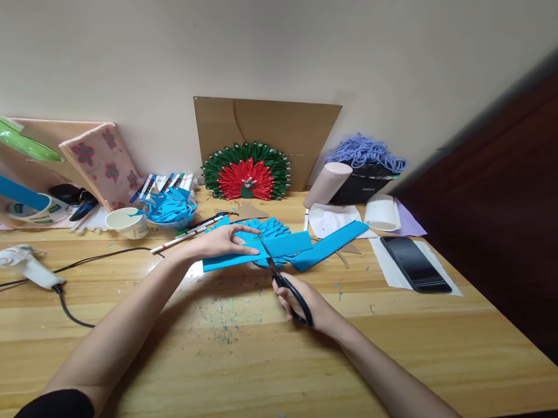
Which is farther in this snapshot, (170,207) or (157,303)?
(170,207)

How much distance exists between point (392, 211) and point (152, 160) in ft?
2.191

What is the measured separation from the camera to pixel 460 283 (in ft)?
1.543

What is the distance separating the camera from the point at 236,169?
1.534ft

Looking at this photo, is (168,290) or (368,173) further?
(368,173)

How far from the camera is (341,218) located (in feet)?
1.768

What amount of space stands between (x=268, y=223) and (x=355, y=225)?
228 mm

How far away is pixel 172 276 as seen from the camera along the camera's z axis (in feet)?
0.754

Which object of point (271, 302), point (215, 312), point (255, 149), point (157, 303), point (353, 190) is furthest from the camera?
point (353, 190)

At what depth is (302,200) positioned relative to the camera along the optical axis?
0.572 m

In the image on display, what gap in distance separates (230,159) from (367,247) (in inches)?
17.17

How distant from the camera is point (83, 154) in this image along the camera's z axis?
0.833 feet

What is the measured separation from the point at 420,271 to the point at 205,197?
70.8 centimetres

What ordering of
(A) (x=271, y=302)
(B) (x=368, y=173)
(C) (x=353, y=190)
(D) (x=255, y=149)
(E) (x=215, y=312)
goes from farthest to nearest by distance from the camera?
(C) (x=353, y=190) → (B) (x=368, y=173) → (D) (x=255, y=149) → (A) (x=271, y=302) → (E) (x=215, y=312)

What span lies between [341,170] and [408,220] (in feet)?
0.962

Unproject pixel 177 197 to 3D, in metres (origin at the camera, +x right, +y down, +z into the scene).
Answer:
(-0.237, -0.036, 0.388)

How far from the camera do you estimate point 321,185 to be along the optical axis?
0.465 metres

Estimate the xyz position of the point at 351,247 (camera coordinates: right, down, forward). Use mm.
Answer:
(162, 119, 472)

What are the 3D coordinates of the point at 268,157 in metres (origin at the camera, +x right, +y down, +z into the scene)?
(-0.029, -0.174, 0.465)

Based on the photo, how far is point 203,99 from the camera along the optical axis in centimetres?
33.4

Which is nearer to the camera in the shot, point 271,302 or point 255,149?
point 271,302

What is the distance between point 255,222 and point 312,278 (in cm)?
19.7

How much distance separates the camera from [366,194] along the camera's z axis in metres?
0.611
